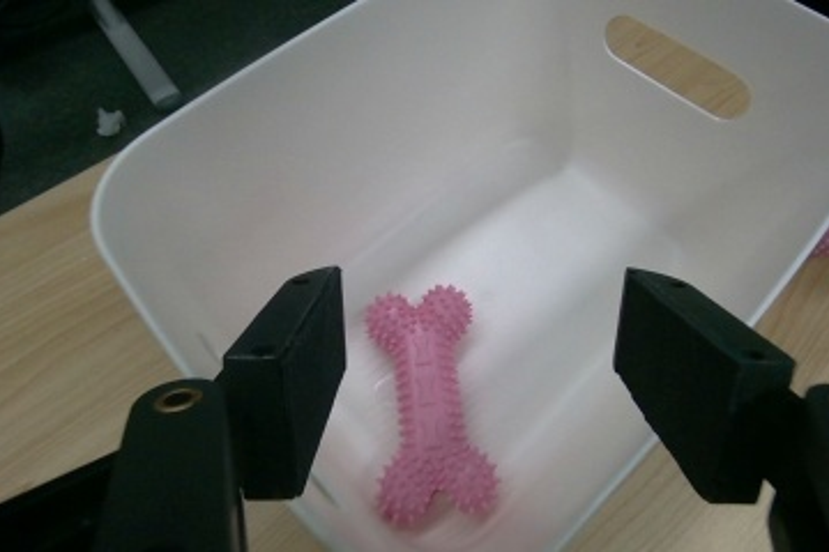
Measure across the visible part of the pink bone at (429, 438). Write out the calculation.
Real size ≈ 11.1 cm
Opposite edges: (409, 299), (441, 517)
Size in pixels = √((441 − 409)² + (517 − 299)²) = 220 px
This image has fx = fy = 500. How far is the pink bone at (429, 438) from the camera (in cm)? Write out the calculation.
Distance from the camera = focal length × real size / size in pixels = 500 × 11.1 / 220 = 25.2 cm
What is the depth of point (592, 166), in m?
0.33
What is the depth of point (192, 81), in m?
1.33
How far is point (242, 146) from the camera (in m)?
0.20
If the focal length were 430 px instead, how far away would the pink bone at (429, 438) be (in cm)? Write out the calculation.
Distance from the camera = focal length × real size / size in pixels = 430 × 11.1 / 220 = 21.7 cm
